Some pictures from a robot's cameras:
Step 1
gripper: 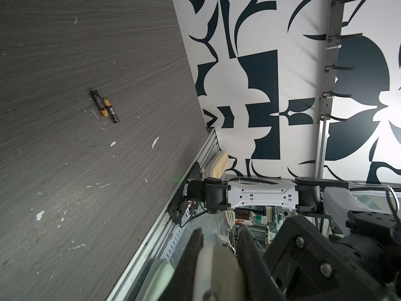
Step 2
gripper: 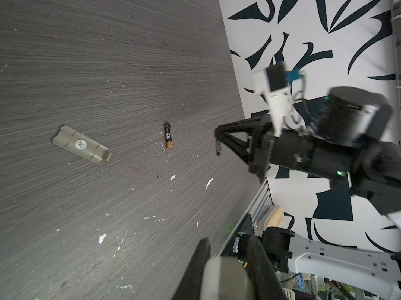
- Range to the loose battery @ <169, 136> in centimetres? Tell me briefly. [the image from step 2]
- I'd estimate 35.5 centimeters.
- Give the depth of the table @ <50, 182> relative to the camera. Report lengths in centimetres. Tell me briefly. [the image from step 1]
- 26.4 centimeters from the camera.
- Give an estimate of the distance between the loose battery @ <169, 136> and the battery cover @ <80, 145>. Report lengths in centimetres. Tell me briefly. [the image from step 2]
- My estimate is 13.8 centimeters.
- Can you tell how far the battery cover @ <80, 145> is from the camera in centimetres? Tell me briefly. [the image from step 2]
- About 25.2 centimeters from the camera.
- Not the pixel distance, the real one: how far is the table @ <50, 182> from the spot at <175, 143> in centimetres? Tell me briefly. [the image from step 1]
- roughly 29.5 centimeters
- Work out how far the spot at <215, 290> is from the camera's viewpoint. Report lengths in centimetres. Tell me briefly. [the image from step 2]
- Close to 6.6 centimeters.
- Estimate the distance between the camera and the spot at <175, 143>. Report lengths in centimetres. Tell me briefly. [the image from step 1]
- Depth: 51.9 centimeters.
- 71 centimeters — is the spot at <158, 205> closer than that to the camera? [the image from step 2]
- Yes.
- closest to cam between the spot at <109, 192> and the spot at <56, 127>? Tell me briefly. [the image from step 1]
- the spot at <56, 127>
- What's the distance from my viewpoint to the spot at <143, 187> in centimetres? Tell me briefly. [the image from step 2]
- Close to 31.2 centimeters.
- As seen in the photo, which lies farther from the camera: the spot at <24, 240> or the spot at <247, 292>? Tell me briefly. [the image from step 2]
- The spot at <24, 240> is further.
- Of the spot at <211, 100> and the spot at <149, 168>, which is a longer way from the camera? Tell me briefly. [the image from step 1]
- Farther: the spot at <211, 100>
